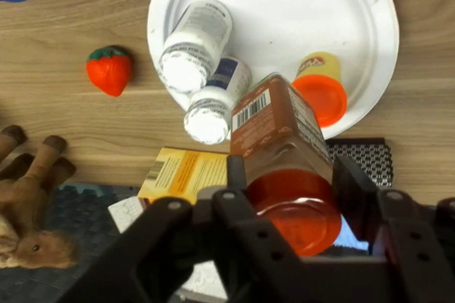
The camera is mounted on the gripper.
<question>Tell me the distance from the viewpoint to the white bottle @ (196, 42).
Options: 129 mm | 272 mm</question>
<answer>272 mm</answer>
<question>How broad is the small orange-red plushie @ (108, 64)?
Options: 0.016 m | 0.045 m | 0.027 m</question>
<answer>0.045 m</answer>
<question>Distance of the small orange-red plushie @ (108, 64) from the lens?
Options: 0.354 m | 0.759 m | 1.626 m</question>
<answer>0.354 m</answer>
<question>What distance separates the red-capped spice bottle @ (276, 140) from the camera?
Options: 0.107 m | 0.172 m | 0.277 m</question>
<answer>0.172 m</answer>
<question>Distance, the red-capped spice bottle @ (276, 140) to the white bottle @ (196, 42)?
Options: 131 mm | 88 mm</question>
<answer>131 mm</answer>
